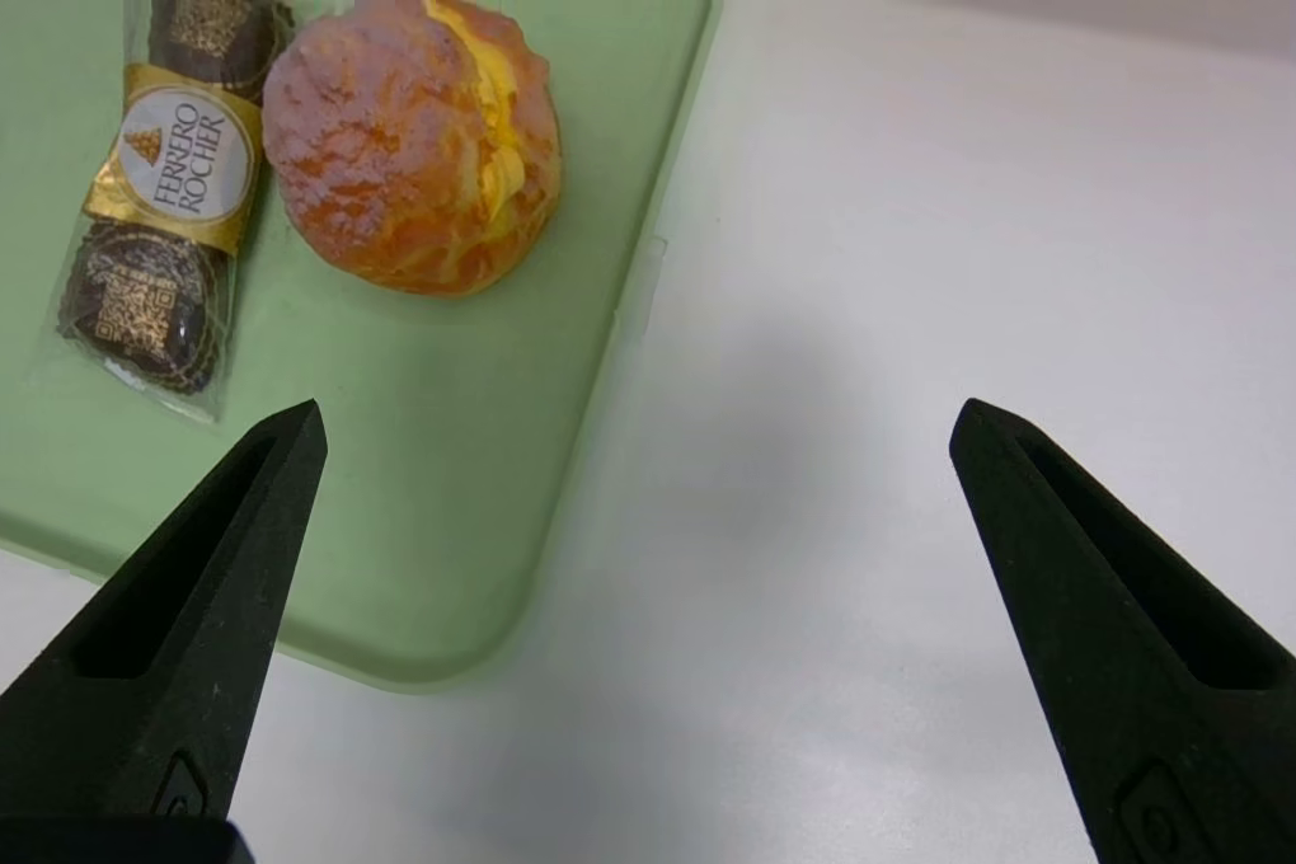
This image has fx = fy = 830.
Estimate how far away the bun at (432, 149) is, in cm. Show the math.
Physical span ~ 7.3 cm
Endpoints: (266, 149), (562, 149)
Span in pixels = 562 - 266 = 296 px
Distance = focal length * physical span / span in pixels = 830 * 7.3 / 296 = 20.5 cm
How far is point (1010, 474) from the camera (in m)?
0.102
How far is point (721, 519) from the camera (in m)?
0.223
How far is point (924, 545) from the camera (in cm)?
21.5
